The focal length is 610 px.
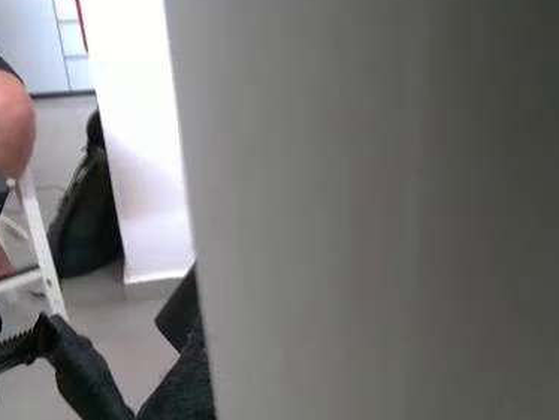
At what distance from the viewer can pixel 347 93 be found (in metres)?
0.042

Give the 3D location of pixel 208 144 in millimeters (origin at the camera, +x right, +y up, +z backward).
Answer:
(-6, 5, -51)

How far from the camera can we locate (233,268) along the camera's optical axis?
0.176ft

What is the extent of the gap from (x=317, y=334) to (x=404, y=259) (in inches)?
0.41

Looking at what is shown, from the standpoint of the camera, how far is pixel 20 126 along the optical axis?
114.2 centimetres

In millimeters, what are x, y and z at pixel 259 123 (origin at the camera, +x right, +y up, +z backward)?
(-1, 7, -47)

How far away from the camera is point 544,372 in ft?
0.155

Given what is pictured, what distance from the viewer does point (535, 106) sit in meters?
0.038

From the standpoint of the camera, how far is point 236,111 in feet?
0.159

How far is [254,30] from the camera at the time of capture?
0.044 m

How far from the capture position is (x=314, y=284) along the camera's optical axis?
4.9 centimetres

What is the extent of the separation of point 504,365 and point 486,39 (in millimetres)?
26

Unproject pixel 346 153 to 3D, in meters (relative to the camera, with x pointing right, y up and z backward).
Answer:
(0.005, 0.004, -0.044)

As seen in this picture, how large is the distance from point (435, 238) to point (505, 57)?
0.014m

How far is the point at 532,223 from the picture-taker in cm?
4.3

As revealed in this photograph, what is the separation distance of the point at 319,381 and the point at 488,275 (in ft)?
0.057
